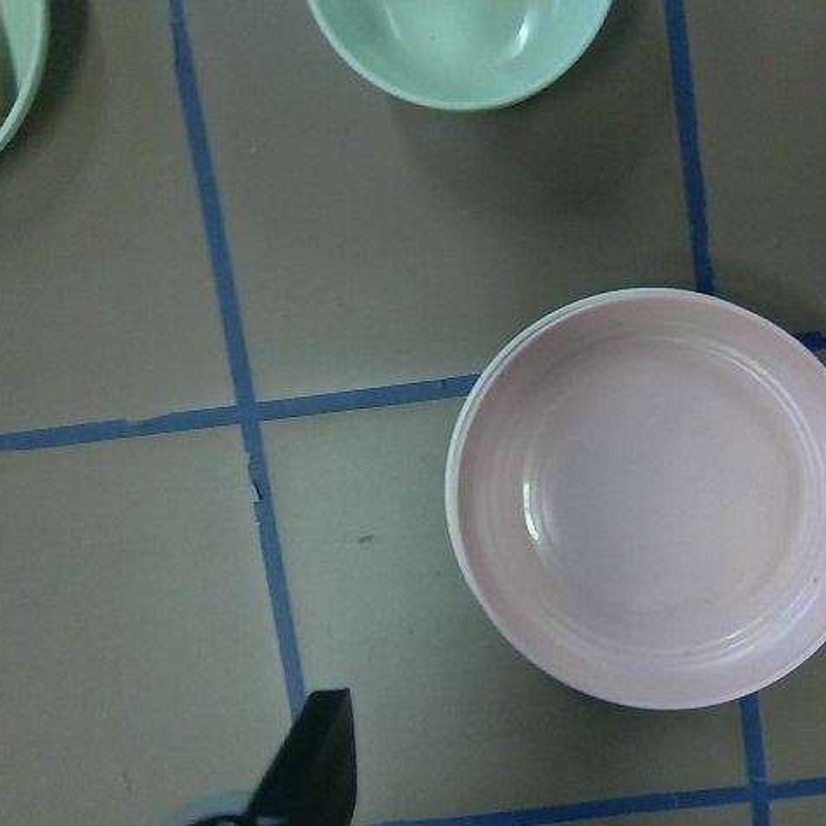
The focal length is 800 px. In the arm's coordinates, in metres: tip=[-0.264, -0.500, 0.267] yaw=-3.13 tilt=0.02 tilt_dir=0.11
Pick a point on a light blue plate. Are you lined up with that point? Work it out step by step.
Light blue plate: at (435, 52)
Going straight down, the gripper lands at: (563, 470)
Offset right in the image ~ -0.064 m
Offset up in the image ~ 0.215 m
Image right, in the arm's axes = (cos(yaw), sin(yaw)) = (cos(-3.13), sin(-3.13)) = (-1.000, -0.012)
Image up, in the arm's axes = (-sin(yaw), cos(yaw)) = (0.012, -1.000)
Move = offset right * image right + offset up * image up = -0.064 * (-1.000, -0.012) + 0.215 * (0.012, -1.000) = (0.067, -0.214) m
Goal = tip + move = (-0.264, -0.500) + (0.067, -0.214) = (-0.197, -0.714) m
Length of the move = sqrt(0.067**2 + (-0.214)**2) = 0.224 m
Lined up (within 0.02 m)? 0.224 >= 0.02, so no
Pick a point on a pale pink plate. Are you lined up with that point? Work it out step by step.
Pale pink plate: at (661, 500)
Going straight down, the gripper lands at: (563, 470)
Offset right in the image ~ 0.054 m
Offset up in the image ~ -0.018 m
Image right, in the arm's axes = (cos(yaw), sin(yaw)) = (cos(-3.13), sin(-3.13)) = (-1.000, -0.012)
Image up, in the arm's axes = (-sin(yaw), cos(yaw)) = (0.012, -1.000)
Move = offset right * image right + offset up * image up = 0.054 * (-1.000, -0.012) + (-0.018) * (0.012, -1.000) = (-0.054, 0.017) m
Goal = tip + move = (-0.264, -0.500) + (-0.054, 0.017) = (-0.318, -0.483) m
Length of the move = sqrt((-0.054)**2 + 0.017**2) = 0.057 m
Lined up (within 0.02 m)? 0.057 >= 0.02, so no
